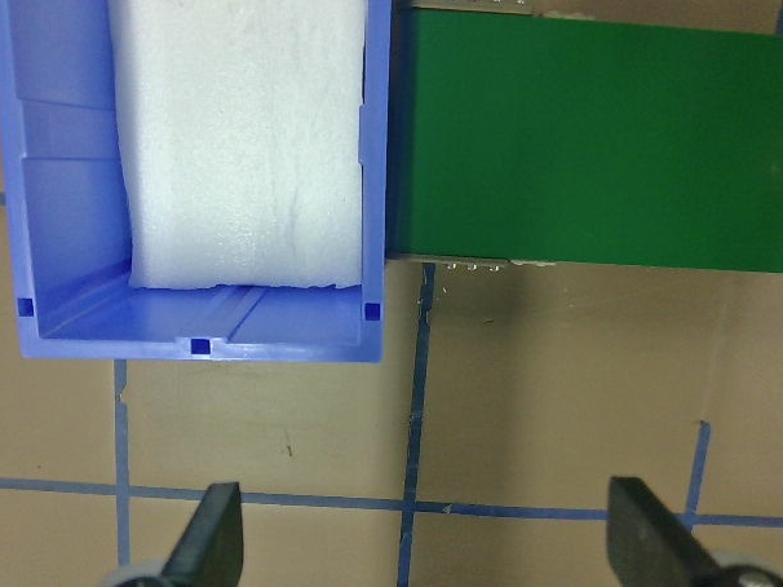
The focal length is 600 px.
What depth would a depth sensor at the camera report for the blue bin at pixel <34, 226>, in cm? 32.6 cm
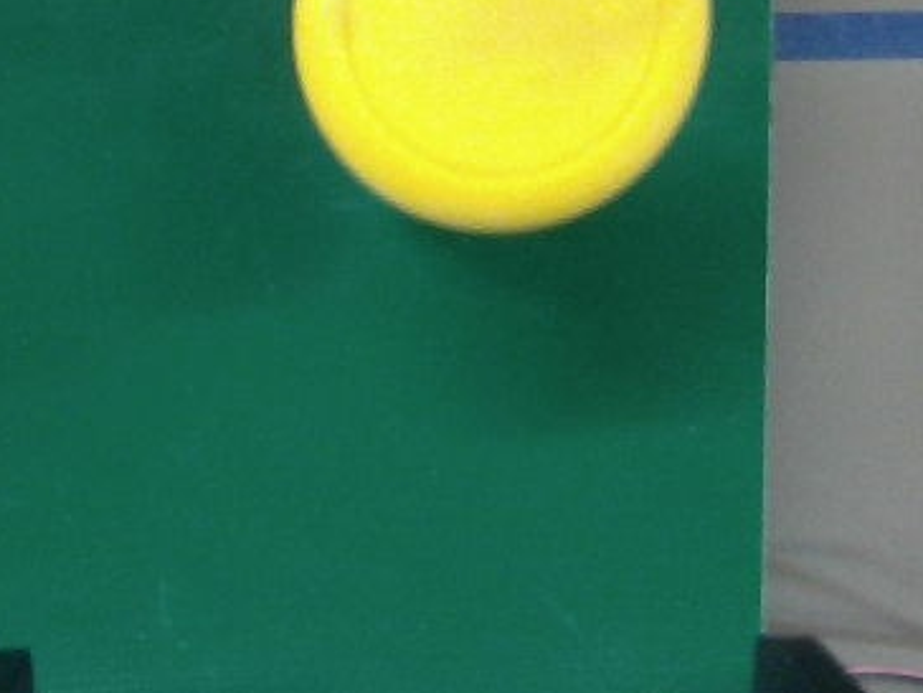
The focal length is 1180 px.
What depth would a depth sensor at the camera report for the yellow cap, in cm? 14.0 cm
